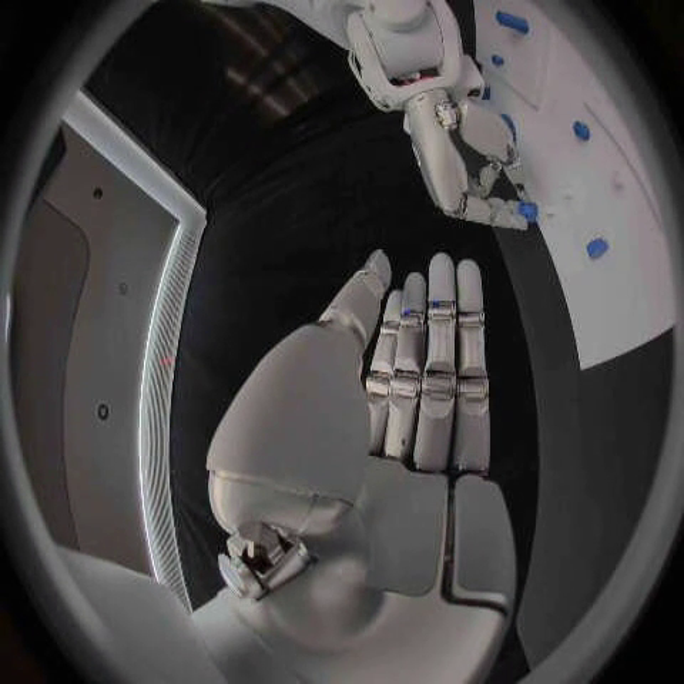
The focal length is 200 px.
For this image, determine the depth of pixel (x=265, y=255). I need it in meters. 0.917 m
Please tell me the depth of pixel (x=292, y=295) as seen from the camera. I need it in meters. 0.790 m
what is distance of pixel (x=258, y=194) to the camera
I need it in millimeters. 1129 mm
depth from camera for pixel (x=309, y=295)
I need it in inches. 30.0 in
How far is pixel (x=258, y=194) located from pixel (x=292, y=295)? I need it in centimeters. 84.6 cm
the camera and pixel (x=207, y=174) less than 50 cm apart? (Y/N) N
